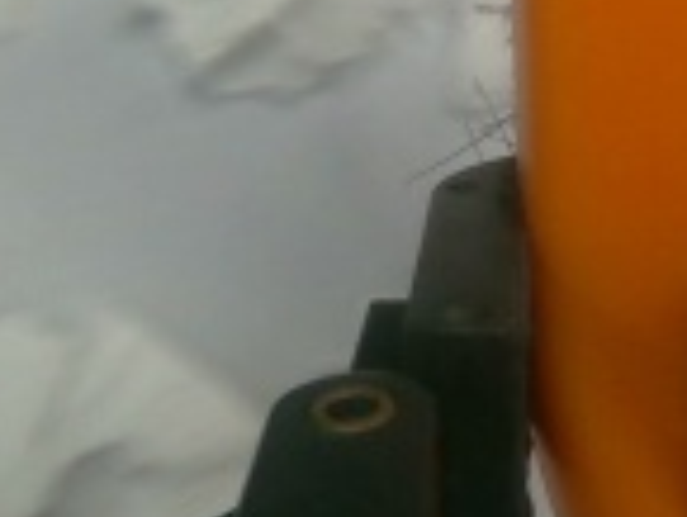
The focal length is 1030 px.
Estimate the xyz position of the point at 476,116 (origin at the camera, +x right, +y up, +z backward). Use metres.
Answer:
(0.029, 0.031, -0.221)

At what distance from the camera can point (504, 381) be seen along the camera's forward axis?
7.6cm

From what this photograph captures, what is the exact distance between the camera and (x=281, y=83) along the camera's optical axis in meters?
0.23

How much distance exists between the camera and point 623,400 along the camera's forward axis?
88 millimetres

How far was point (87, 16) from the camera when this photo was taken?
238mm

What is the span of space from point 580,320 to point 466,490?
19 millimetres

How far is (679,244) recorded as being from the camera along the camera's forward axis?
8.4 cm

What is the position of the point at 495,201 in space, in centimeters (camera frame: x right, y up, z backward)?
(1.5, 0.6, -9.9)

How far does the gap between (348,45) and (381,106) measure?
0.01 metres

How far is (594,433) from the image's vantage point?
0.09 m

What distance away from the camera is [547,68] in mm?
83

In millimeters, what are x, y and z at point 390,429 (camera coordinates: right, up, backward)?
(4, -11, -71)

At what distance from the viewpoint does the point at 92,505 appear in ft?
0.64

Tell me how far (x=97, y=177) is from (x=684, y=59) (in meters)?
0.16

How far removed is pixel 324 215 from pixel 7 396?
0.218ft

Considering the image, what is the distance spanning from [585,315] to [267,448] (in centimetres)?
3.2

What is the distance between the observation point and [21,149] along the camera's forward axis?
0.746ft
